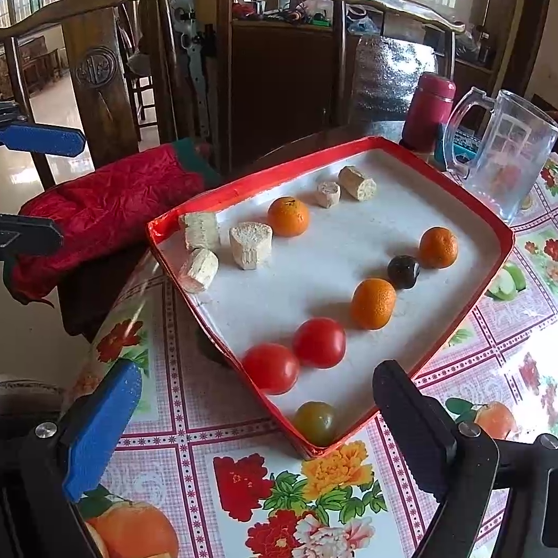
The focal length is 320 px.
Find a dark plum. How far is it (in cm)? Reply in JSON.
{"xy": [403, 271], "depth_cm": 22.9}
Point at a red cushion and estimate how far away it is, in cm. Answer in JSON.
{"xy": [111, 207], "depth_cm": 57.6}
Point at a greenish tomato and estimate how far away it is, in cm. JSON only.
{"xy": [316, 423], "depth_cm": 15.6}
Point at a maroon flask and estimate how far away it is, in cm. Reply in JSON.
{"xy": [428, 107], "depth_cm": 40.7}
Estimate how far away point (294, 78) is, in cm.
100.6
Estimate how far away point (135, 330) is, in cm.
21.5
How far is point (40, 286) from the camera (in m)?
0.528
